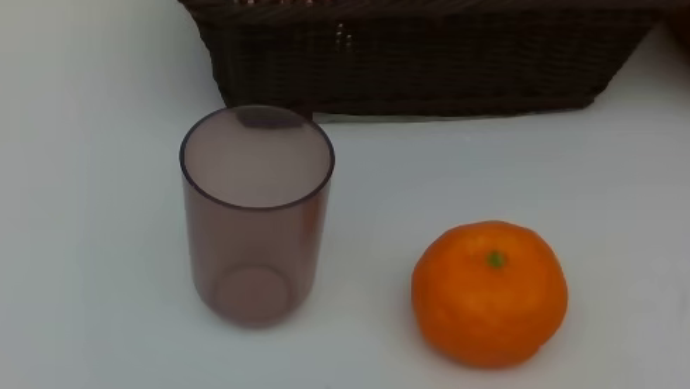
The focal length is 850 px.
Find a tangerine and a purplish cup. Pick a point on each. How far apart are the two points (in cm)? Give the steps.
Tangerine: pixel (489, 293), depth ≈ 40.2 cm
Purplish cup: pixel (256, 216), depth ≈ 36.9 cm
Difference in the image plane ≈ 11.4 cm
Depth difference = 40.2 − 36.9 = 3.3 cm
Total distance = √(difference in the image plane² + depth difference²) = √(11.4² + 3.3²) = 11.9 cm
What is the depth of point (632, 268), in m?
0.475
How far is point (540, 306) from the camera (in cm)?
40.2
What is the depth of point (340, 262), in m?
0.473
